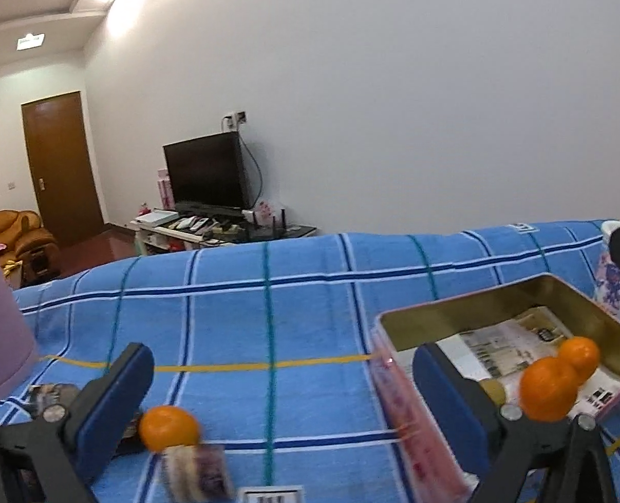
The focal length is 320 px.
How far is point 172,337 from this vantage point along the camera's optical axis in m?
0.262

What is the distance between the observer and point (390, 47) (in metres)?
1.057

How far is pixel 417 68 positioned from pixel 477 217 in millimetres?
630

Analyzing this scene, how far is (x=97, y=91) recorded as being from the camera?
2786mm

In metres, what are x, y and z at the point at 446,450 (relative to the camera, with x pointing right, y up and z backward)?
(0.064, -0.089, -0.112)

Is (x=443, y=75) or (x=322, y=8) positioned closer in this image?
(x=443, y=75)

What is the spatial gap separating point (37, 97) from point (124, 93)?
5.692 ft

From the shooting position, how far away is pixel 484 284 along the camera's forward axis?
0.913ft

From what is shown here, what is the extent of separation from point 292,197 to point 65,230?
137.74 inches

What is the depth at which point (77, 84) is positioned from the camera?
9.603 ft

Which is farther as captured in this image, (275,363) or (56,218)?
(56,218)

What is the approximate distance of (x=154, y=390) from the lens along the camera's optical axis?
0.705 ft

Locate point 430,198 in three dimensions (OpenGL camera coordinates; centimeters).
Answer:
(49.5, 21.7, -121.3)

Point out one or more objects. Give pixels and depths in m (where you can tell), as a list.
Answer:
- oranges (550, 388)
- loose orange (169, 427): 0.156 m

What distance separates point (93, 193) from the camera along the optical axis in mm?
3493

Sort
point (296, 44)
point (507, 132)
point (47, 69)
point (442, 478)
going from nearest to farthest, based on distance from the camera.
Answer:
point (442, 478) < point (507, 132) < point (296, 44) < point (47, 69)

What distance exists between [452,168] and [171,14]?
86.11 inches

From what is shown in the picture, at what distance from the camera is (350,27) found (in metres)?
1.110
